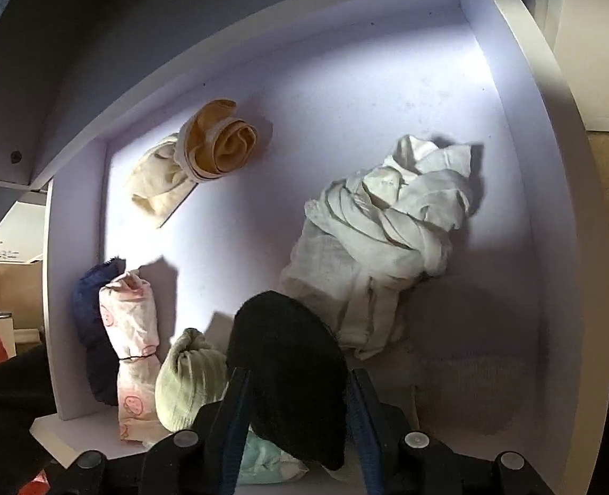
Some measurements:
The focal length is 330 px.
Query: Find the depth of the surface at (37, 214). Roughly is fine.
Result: 34 cm
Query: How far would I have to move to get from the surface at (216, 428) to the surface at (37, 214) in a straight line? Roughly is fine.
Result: 44 cm
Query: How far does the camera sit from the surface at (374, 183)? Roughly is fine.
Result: 18 cm
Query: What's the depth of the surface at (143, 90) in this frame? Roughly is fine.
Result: 18 cm
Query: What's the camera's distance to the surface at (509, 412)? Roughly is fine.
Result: 16 cm
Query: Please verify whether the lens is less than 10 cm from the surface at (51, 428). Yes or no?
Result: No
